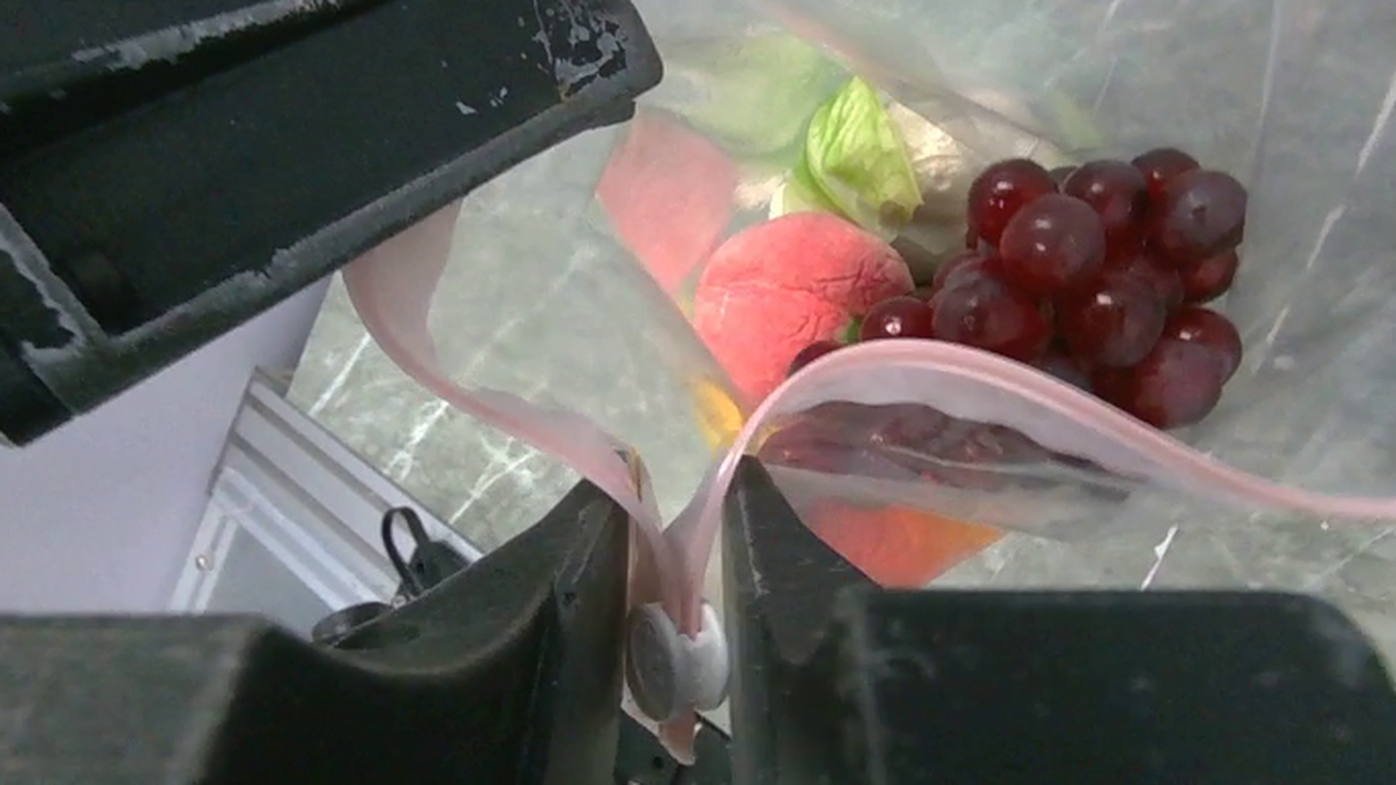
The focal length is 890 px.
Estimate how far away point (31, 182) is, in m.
0.074
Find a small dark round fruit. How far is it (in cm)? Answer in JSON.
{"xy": [1052, 241], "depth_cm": 22.9}
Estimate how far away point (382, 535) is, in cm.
49.7
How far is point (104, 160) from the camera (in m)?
0.078
